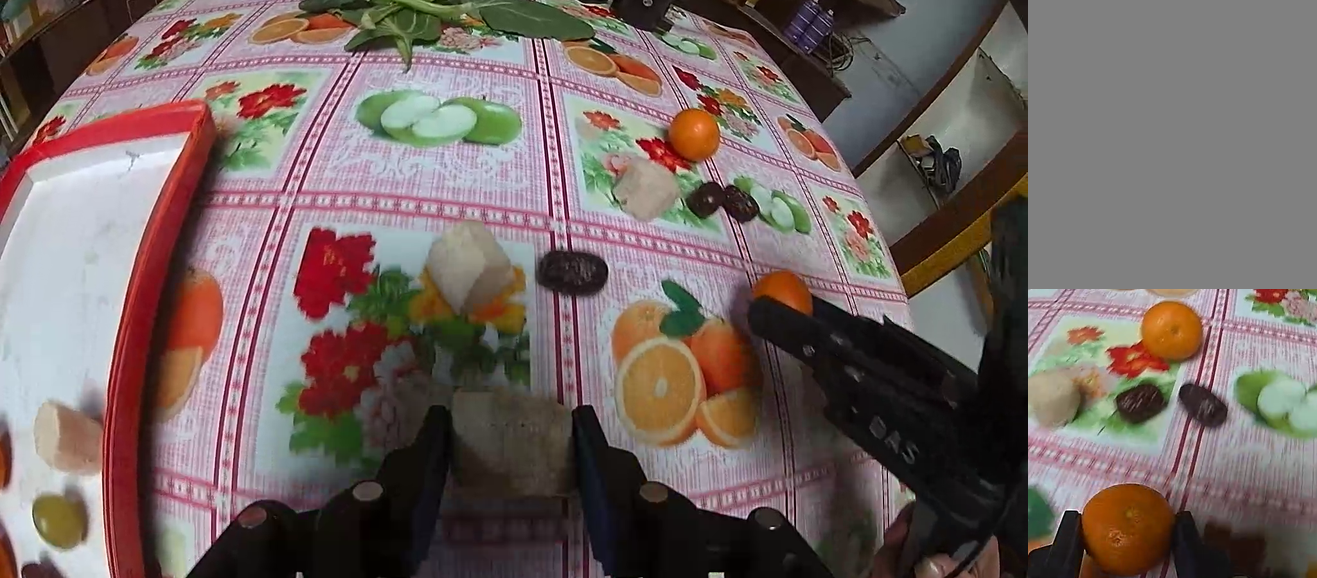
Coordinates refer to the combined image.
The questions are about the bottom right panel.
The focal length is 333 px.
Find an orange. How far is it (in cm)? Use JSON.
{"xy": [1127, 528], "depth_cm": 10.3}
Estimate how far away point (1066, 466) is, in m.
0.16
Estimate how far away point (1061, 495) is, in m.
0.15
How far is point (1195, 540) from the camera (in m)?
0.10
